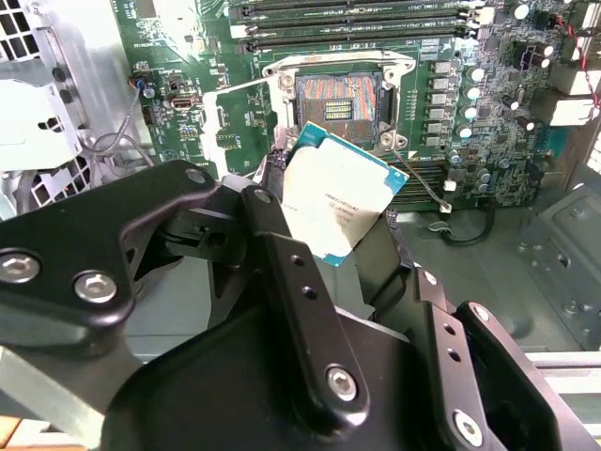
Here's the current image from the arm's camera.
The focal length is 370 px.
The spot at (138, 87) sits 9.7 inches from the camera.
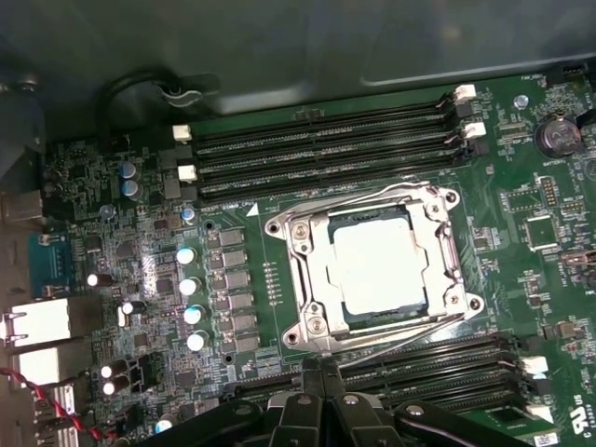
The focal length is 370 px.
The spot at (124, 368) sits 6.7 inches from the camera.
